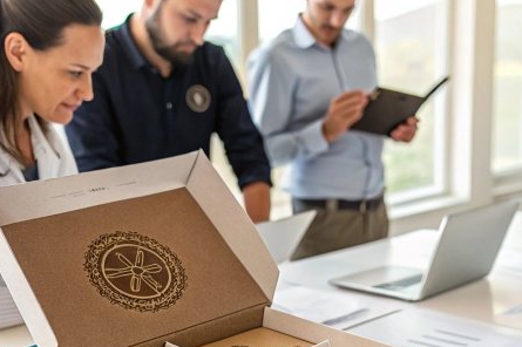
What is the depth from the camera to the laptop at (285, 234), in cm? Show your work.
Opposite edges: (256, 229), (316, 212)
Actual span parallel to the image plane ≈ 14.0 cm
Span in the image = √((316 − 256)² + (229 − 212)²) = 62 px
Focal length ≈ 760 px
Distance from the camera = focal length × actual span ÷ span in the image = 760 × 14.0 ÷ 62 = 171.6 cm
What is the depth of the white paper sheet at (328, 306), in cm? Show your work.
Opposite edges: (275, 291), (394, 312)
Actual span parallel to the image plane ≈ 24.2 cm
Span in the image = √((394 − 275)² + (312 − 291)²) = 121 px
Distance from the camera = focal length × actual span ÷ span in the image = 760 × 24.2 ÷ 121 = 152.0 cm
